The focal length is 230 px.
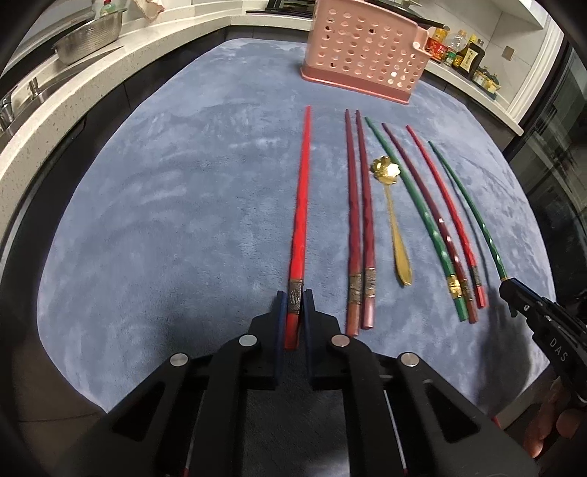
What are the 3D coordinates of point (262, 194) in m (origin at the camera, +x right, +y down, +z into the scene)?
(-0.023, -0.032, 0.161)

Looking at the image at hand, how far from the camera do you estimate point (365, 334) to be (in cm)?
12.6

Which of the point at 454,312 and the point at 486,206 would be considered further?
the point at 486,206

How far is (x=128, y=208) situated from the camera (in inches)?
5.50

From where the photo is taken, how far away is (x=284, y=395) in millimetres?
104

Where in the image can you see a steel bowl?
(91,37)

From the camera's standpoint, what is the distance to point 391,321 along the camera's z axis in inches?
5.17

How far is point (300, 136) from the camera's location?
0.199 m

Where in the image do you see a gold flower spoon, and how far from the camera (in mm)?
(394,228), 166 mm

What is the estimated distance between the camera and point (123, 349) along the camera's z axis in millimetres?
97

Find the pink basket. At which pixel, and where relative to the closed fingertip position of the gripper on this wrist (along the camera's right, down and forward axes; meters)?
(363, 55), offset (0.097, -0.291, 0.097)

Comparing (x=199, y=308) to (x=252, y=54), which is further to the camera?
(x=252, y=54)

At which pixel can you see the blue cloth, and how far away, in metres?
(183, 202), 0.148 metres

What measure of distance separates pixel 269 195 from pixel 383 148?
5.58 inches

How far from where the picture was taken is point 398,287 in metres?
0.143

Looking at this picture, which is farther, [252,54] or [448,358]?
[252,54]

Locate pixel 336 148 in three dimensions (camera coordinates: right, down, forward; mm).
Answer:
(40, -85, 199)

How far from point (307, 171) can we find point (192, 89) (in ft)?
0.692

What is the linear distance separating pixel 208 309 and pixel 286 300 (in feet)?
0.152

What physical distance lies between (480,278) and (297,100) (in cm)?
27.8

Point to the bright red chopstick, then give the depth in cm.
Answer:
(301, 205), 16.0 cm

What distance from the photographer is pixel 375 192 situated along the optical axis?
7.11 inches
